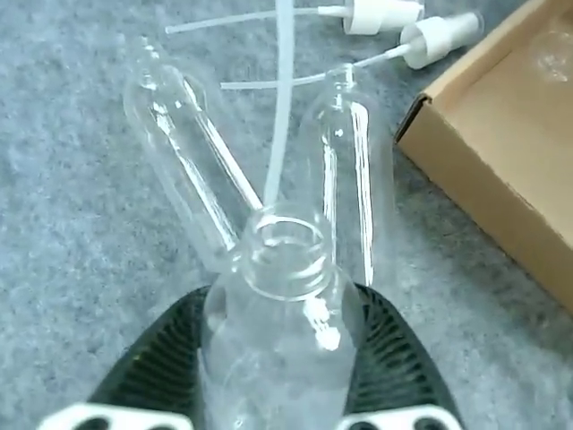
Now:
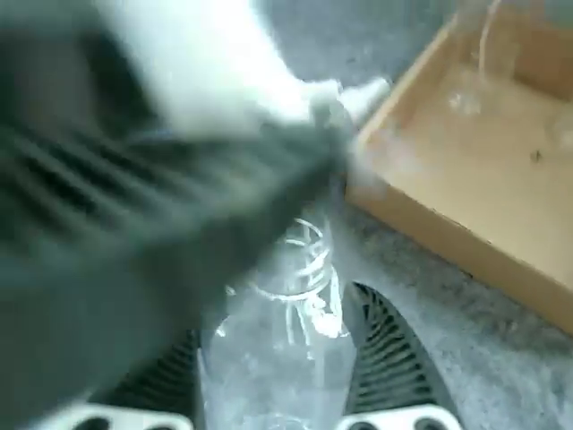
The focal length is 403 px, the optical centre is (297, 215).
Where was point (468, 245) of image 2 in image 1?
[531, 229]
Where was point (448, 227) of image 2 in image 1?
[517, 205]
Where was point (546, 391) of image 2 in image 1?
[561, 395]
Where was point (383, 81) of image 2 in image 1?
[472, 15]
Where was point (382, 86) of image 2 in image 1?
[471, 21]
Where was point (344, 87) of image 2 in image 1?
[426, 11]
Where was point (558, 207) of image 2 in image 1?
out of view
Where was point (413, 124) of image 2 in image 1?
[490, 76]
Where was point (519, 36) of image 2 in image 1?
out of view
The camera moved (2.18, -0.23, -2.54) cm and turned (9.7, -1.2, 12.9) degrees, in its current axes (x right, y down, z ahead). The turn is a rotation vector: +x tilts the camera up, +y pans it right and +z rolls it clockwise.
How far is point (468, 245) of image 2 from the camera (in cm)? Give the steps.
Same point in image 1: (531, 229)
Lens distortion: small
With the camera's turn undone = (531, 229) rotated by (-9.7, 1.2, -12.9) degrees = (549, 243)
Disparity in x = 549 - 468 = 81 px
Pixels from centre = 549 - 297 = 252 px
Depth = (focal length * move right - pixels from centre * move ahead) / disparity = (403 * 2.18 - 252 * (-2.54)) / 81 = (878.54 - (-640.08)) / 81 = 1518.62 / 81 = 18.7 cm
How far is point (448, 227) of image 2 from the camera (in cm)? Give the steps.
Same point in image 1: (517, 205)
Lens distortion: small
With the camera's turn undone = (517, 205) rotated by (-9.7, 1.2, -12.9) degrees = (528, 223)
Disparity in x = 528 - 448 = 80 px
Pixels from centre = 528 - 297 = 231 px
Depth = (focal length * move right - pixels from centre * move ahead) / disparity = (403 * 2.18 - 231 * (-2.54)) / 80 = (878.54 - (-586.74)) / 80 = 1465.28 / 80 = 18.3 cm
